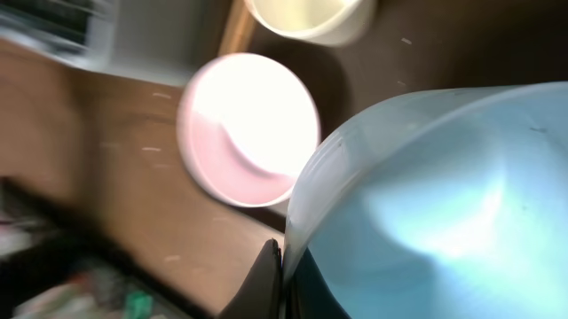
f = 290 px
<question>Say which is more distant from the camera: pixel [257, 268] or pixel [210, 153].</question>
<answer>pixel [210, 153]</answer>
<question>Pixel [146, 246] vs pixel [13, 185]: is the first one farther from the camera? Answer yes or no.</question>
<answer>no</answer>
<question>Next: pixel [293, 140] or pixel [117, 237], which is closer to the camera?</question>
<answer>pixel [293, 140]</answer>
